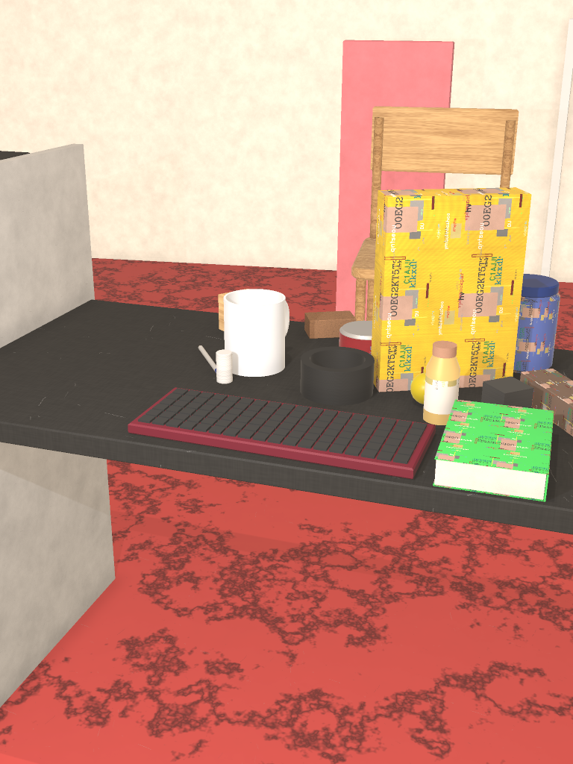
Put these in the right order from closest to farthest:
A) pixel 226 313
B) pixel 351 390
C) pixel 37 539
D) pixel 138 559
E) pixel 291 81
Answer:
pixel 351 390 < pixel 226 313 < pixel 37 539 < pixel 138 559 < pixel 291 81

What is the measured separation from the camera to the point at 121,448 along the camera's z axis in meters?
1.12

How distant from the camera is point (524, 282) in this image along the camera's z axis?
131.7cm

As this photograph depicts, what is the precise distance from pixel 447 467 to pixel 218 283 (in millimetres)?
3143

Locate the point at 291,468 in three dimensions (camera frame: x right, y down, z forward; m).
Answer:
(0.006, 0.099, 1.056)

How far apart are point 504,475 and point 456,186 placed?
3249 millimetres

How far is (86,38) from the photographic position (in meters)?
4.10

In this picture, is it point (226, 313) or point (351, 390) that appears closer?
point (351, 390)

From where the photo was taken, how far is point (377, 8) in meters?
3.84

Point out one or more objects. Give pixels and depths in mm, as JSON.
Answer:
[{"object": "cylinder", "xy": [224, 366], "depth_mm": 1284}, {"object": "book", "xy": [495, 450], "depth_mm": 1022}]

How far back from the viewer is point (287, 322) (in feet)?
4.58

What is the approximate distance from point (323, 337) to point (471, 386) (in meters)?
0.29

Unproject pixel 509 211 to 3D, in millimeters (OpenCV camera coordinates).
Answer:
(292, -223, 1201)

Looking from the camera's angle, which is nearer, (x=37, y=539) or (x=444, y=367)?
(x=444, y=367)

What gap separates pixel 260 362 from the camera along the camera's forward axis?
51.70 inches

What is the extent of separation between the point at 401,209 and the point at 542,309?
27.4 centimetres

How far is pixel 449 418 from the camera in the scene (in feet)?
3.62

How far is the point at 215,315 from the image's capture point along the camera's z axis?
1591mm
